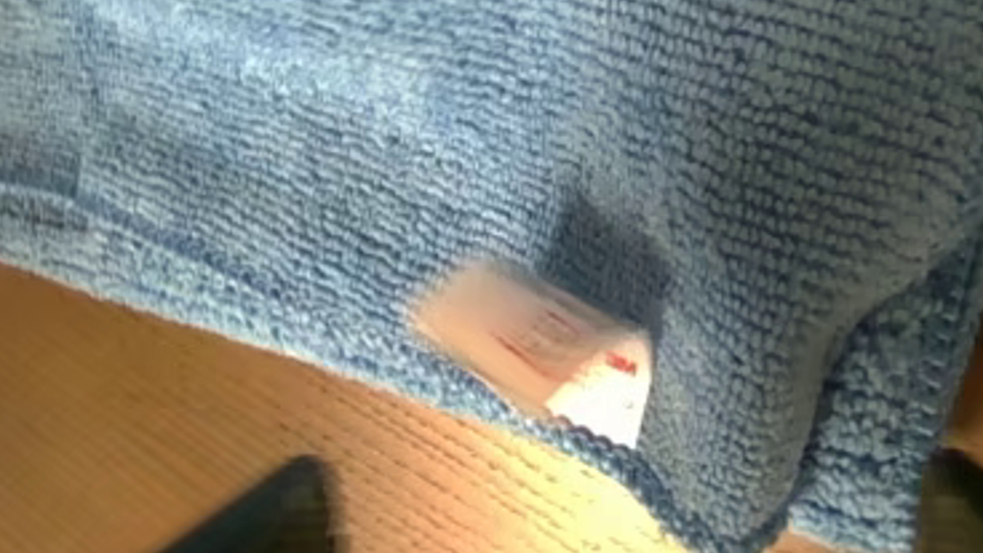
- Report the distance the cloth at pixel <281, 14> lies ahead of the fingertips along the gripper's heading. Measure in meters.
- 0.056 meters.
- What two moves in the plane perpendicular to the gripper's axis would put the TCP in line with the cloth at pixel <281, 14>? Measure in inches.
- Left 2.0 inches / up 1.7 inches.
